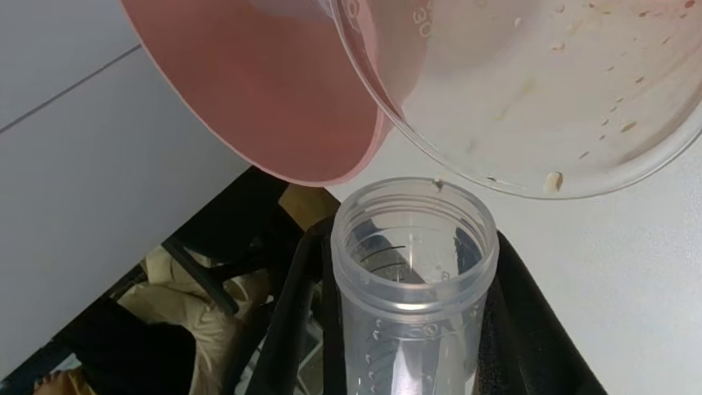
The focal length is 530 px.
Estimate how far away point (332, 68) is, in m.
0.264
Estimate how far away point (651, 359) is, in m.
0.293
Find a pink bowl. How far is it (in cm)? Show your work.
Location: (257, 70)
Endpoints: (190, 109), (282, 17)
Span in the image = √((282 − 190)² + (109 − 17)²) = 130 px
Real span ≈ 6.6 cm
Depth = focal length × real span / span in the image = 530 × 6.6 / 130 = 26.9 cm
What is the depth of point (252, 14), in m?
0.266
